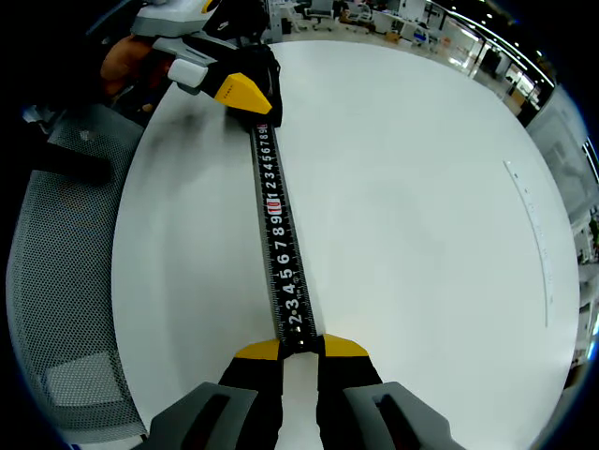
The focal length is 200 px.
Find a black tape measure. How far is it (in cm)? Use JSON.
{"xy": [290, 297], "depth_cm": 11.4}
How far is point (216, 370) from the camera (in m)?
0.117
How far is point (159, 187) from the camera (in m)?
0.164
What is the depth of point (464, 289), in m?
0.133
